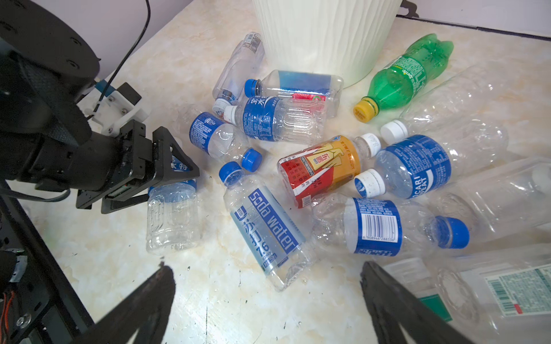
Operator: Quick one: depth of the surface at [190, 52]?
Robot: 48.3 cm
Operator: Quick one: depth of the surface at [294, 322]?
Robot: 21.9 cm
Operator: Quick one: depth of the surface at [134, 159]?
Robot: 19.4 cm
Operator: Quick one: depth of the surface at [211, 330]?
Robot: 22.9 cm
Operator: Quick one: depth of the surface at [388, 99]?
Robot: 28.1 cm
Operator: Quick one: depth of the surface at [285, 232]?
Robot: 20.6 cm
